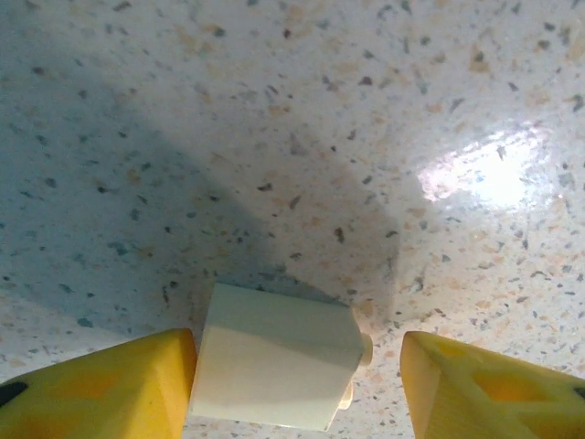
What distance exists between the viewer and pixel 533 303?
10.0 cm

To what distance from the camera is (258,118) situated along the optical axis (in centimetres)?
7.5

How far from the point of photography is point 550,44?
0.071 metres

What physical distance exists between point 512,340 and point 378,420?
0.051m

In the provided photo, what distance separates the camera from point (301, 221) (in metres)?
0.086

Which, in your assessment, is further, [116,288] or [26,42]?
[116,288]

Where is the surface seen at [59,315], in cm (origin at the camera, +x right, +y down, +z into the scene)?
(-6.3, 2.6, 9.5)

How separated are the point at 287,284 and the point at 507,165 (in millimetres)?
60

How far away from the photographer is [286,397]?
0.090m

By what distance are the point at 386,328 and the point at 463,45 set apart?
74 mm

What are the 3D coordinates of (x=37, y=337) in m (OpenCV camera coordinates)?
(-0.071, 0.033, 0.098)

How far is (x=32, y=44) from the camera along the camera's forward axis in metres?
0.067

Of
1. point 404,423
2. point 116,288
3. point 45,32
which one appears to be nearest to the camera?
point 45,32

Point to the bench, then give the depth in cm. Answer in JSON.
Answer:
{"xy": [274, 137], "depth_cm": 7.7}

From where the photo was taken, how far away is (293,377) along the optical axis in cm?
8.7

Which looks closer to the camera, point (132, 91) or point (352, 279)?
point (132, 91)

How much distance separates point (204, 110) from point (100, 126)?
0.073ft

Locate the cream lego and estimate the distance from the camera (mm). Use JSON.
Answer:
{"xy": [279, 368], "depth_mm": 86}

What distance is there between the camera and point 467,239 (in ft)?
0.296
